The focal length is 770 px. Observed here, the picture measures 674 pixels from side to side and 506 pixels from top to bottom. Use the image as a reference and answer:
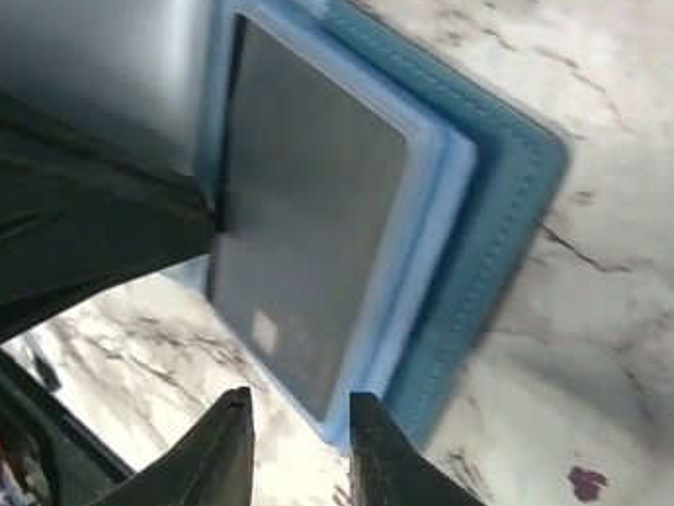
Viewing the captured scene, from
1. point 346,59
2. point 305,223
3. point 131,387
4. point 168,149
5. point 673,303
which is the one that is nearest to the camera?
point 673,303

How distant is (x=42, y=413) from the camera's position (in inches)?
17.59

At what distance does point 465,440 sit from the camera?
17.5cm

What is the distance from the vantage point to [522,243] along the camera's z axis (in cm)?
14.3

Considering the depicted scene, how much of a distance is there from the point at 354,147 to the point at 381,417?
0.054 metres

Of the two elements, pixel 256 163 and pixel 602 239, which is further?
pixel 256 163

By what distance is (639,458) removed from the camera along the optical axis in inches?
5.56

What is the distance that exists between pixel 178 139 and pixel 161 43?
0.93 inches

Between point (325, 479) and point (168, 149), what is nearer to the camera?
point (168, 149)

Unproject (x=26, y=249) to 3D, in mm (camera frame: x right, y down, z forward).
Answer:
(-71, -1, 174)

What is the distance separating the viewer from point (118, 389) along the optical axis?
332mm

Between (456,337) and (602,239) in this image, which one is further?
(456,337)

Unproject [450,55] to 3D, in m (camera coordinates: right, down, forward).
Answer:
(0.021, -0.036, 0.143)

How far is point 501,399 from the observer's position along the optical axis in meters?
0.163

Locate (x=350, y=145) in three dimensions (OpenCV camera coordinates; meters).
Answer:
(0.003, -0.021, 0.152)

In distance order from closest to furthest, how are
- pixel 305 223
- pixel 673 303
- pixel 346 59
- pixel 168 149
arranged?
pixel 673 303 → pixel 346 59 → pixel 305 223 → pixel 168 149

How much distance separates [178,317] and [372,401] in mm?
139

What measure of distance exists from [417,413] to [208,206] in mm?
74

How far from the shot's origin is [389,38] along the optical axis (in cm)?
14.9

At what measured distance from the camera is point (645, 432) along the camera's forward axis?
0.139 m

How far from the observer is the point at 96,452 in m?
0.412

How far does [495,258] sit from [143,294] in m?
0.165
